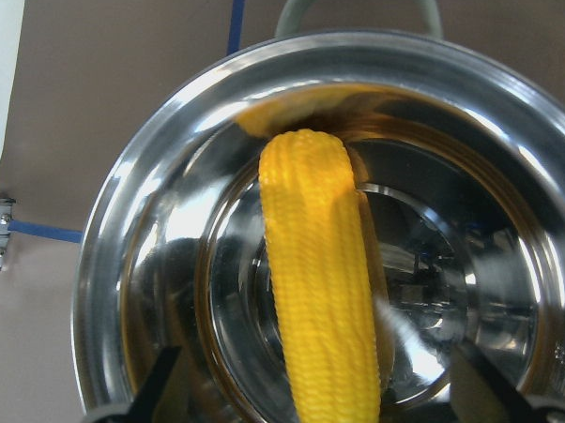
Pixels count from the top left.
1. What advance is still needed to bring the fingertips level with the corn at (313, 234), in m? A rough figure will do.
approx. 0.05 metres
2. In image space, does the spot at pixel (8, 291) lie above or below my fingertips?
above
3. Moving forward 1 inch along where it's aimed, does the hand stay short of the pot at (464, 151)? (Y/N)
Y
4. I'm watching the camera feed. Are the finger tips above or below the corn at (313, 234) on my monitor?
below
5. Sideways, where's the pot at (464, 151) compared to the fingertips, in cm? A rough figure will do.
right: 7 centimetres
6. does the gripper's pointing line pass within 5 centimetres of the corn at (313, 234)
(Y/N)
Y
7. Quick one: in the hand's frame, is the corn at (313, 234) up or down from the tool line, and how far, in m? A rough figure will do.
up: 0.04 metres
